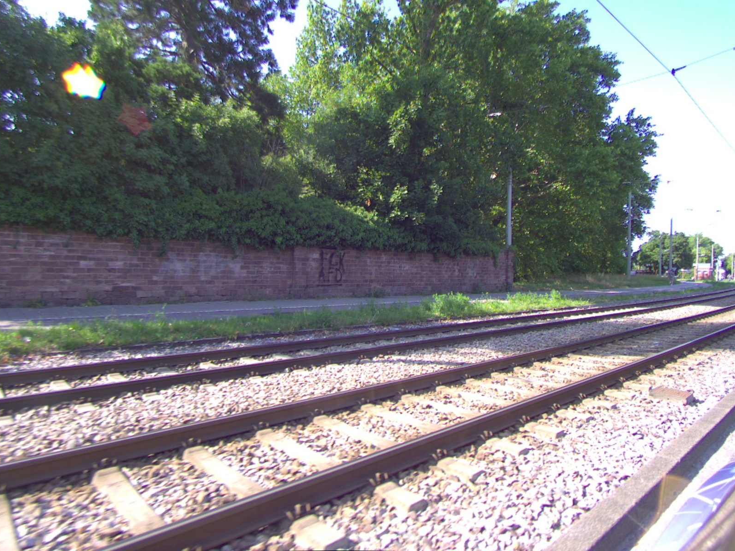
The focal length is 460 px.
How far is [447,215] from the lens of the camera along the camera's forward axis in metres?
24.1

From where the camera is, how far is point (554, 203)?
1506 inches

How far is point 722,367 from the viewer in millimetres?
7250

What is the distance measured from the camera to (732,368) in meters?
7.16

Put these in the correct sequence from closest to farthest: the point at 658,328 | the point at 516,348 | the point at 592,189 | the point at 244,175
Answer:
the point at 516,348, the point at 658,328, the point at 244,175, the point at 592,189

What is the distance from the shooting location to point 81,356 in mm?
6956

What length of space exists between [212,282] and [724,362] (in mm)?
12936

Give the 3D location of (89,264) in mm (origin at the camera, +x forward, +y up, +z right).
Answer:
(12245, 286, -7730)

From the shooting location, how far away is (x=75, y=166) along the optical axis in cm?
1138

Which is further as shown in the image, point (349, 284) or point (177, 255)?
point (349, 284)

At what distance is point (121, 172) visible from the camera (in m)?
12.6

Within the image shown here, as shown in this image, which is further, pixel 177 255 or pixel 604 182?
pixel 604 182

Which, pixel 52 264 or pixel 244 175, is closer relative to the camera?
pixel 52 264

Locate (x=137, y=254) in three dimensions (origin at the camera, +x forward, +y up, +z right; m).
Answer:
(13.06, 0.59, -6.80)

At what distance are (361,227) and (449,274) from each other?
6757mm

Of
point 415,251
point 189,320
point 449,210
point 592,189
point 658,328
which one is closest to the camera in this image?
point 189,320

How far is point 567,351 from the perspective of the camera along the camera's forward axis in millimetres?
8554

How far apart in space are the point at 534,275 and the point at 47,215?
36344 mm

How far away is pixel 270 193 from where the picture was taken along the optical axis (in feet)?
50.4

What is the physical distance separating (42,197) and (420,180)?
45.5 feet

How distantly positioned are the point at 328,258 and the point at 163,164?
6930 millimetres

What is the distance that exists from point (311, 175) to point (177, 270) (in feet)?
24.8

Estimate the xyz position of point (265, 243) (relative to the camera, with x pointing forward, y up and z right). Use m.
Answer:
(15.86, 1.07, -3.59)
